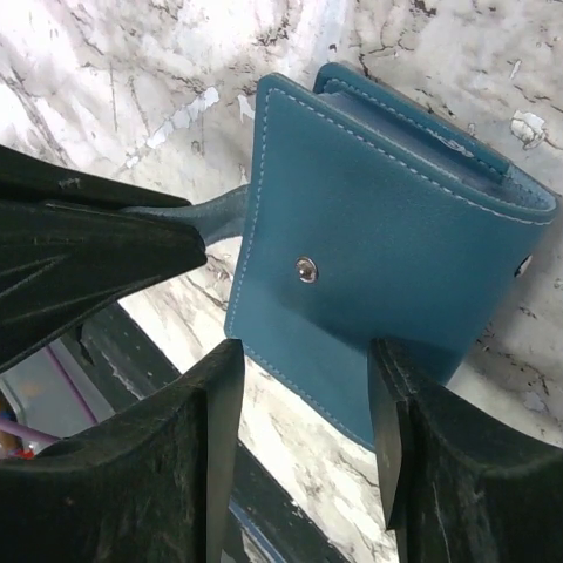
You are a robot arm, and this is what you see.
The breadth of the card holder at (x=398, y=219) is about 2.9 inches.
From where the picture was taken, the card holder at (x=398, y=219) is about 4.8 inches away.
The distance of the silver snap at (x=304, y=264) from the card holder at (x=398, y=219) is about 1.4 inches.
